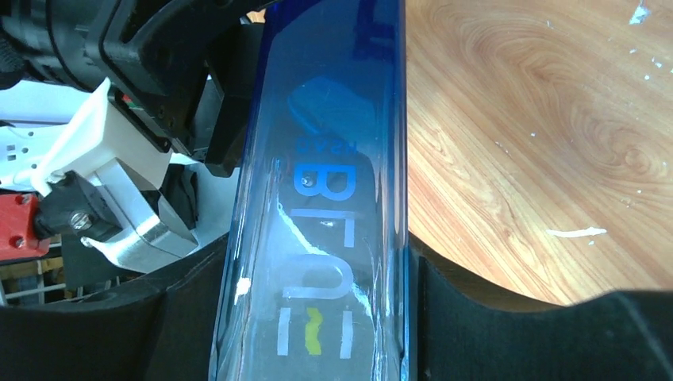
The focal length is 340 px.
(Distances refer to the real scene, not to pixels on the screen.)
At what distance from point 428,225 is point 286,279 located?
24.6cm

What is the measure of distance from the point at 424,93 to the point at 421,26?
0.061 meters

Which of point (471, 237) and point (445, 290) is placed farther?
point (471, 237)

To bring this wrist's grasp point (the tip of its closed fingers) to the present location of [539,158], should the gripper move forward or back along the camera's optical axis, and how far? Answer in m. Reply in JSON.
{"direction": "forward", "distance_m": 0.095}

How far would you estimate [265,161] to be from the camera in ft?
0.356

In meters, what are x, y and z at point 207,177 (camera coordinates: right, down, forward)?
(-0.263, -0.023, 0.714)

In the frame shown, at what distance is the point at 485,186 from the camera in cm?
27.5

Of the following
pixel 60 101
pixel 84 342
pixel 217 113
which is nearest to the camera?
pixel 84 342

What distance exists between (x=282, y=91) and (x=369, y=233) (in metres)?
0.058

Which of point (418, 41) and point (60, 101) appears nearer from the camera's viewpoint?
point (418, 41)

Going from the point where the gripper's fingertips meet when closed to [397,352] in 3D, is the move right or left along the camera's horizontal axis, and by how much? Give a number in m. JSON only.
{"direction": "right", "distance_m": 0.022}

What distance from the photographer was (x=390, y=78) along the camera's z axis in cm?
11.7

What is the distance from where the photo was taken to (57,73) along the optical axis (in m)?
0.162

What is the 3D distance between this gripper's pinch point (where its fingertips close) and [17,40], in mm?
159

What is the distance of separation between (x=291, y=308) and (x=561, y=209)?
0.224m

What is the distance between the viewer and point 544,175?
0.794ft

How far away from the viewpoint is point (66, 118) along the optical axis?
589 mm

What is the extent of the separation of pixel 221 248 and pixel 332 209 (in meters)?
0.041

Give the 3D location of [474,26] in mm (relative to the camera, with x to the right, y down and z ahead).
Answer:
(114, -130, 273)

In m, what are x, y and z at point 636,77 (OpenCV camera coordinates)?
(0.181, -0.066, 0.202)

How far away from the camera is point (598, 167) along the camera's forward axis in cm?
21.9

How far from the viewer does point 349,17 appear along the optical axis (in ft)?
0.411

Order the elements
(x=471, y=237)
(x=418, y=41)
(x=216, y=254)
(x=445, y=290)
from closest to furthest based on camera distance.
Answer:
(x=445, y=290) → (x=216, y=254) → (x=471, y=237) → (x=418, y=41)

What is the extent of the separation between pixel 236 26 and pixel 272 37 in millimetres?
100

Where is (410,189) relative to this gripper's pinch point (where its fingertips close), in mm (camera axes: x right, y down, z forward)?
(81, -19, 181)

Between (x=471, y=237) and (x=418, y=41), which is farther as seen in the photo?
(x=418, y=41)

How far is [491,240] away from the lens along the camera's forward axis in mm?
273
